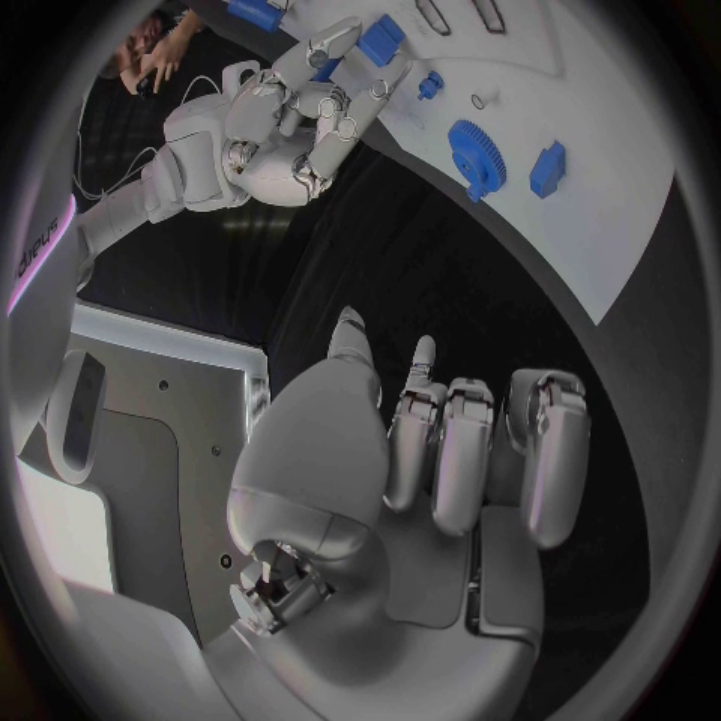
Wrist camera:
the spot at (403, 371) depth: 0.596 metres.
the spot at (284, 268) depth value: 1.284 metres.
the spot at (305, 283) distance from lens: 1.176 metres.
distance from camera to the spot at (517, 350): 0.340 metres.
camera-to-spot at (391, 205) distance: 0.670 metres.
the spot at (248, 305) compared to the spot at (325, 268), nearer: The spot at (325, 268).
